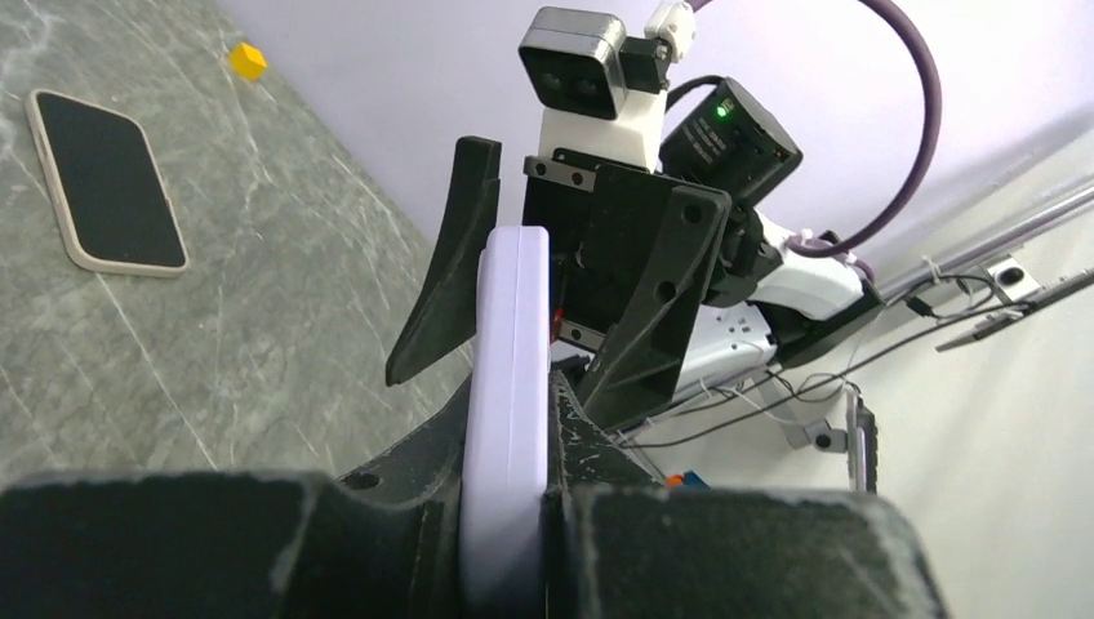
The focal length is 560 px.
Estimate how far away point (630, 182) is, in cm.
24.5
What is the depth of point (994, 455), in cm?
113.1
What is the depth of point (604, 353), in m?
0.219
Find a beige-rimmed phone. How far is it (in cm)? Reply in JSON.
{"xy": [107, 181], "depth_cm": 40.3}
